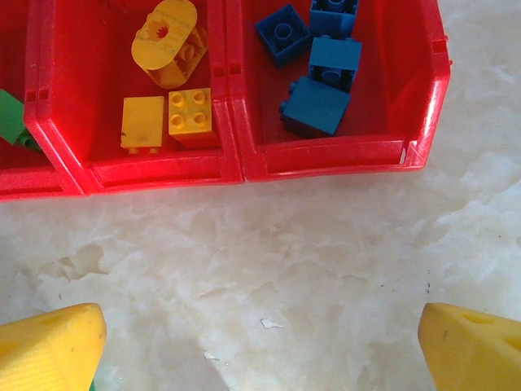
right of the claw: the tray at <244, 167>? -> no
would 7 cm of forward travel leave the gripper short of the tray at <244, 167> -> yes
